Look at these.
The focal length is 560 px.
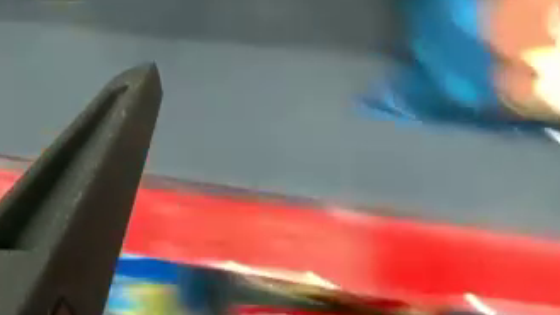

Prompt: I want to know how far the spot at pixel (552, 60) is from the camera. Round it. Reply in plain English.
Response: Looks like 0.25 m.

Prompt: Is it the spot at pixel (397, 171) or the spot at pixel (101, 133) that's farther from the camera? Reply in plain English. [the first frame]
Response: The spot at pixel (397, 171) is farther.

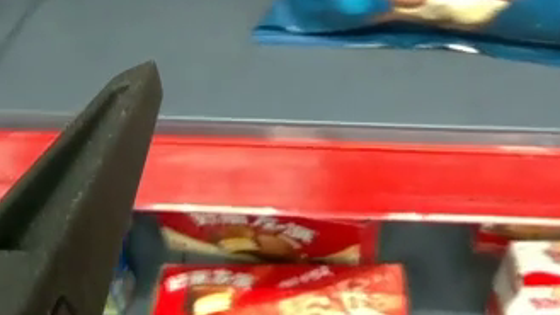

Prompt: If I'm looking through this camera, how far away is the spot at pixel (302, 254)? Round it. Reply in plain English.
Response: It's 0.61 m away.

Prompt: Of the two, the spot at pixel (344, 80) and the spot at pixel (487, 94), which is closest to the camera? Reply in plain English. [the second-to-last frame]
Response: That would be the spot at pixel (487, 94).

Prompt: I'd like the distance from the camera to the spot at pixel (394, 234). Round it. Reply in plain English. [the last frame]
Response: About 0.66 m from the camera.

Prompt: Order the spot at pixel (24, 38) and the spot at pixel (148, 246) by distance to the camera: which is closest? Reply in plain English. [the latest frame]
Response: the spot at pixel (24, 38)

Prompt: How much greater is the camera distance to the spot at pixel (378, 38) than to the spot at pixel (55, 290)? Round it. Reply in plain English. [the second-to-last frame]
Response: 0.29 m.

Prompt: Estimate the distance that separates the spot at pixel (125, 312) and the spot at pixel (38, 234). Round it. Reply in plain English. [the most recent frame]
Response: Straight line: 0.58 m.

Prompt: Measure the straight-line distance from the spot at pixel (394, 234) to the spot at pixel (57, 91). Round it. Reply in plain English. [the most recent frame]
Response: That's roughly 0.45 m.

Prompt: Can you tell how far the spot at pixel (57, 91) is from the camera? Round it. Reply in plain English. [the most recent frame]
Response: It's roughly 0.30 m from the lens.

